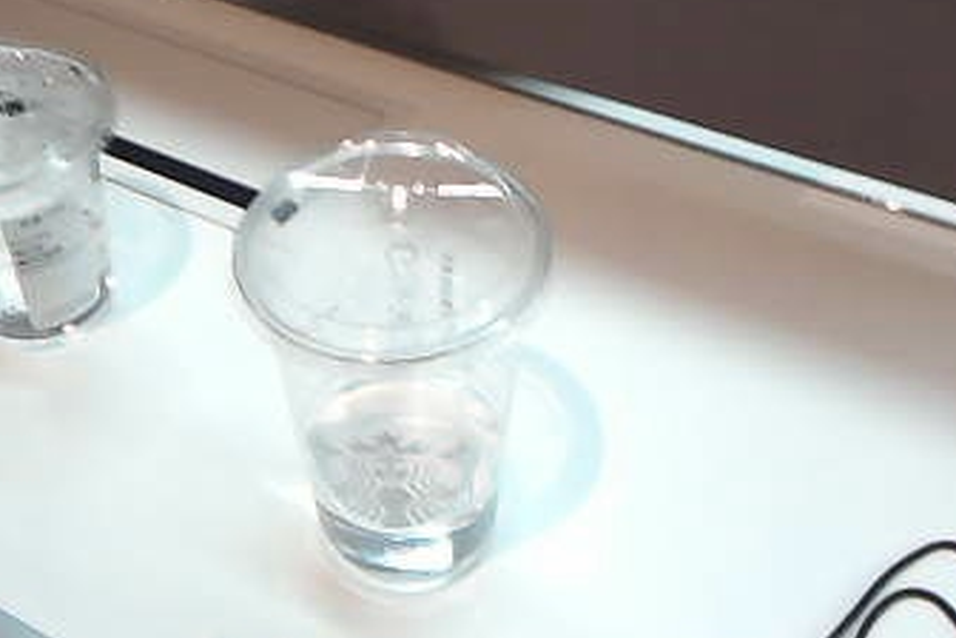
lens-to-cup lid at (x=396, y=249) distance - 38.2 centimeters.
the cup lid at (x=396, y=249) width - 9.3 centimeters.
